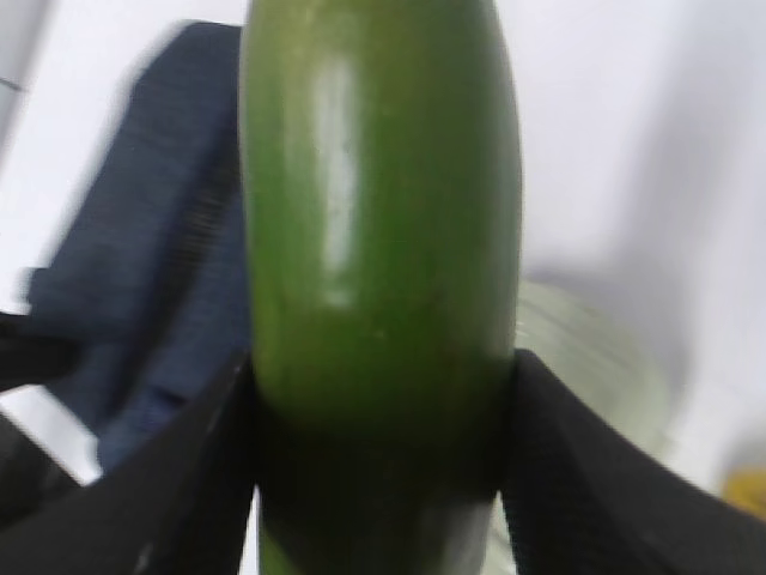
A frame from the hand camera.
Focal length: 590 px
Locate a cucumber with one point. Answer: (377, 204)
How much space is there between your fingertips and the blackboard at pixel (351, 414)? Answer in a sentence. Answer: I don't see the blackboard anywhere in the frame.
